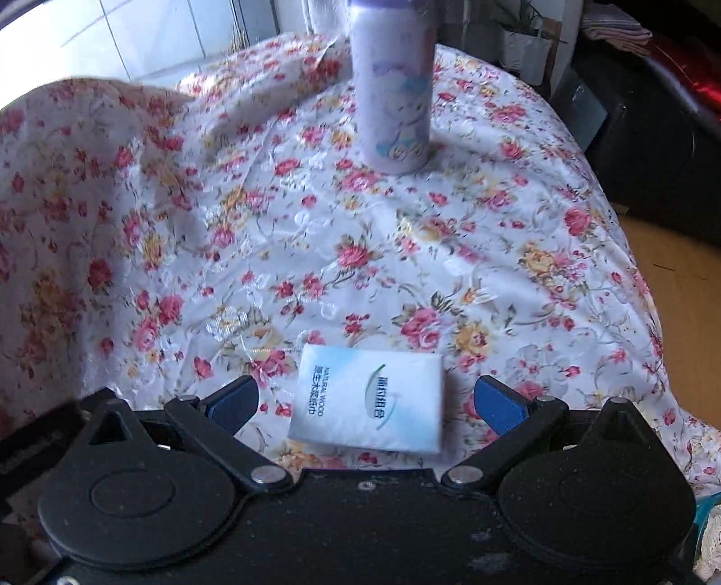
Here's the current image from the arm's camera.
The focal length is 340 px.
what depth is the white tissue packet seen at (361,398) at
0.148 metres

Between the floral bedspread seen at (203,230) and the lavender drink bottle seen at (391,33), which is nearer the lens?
The lavender drink bottle

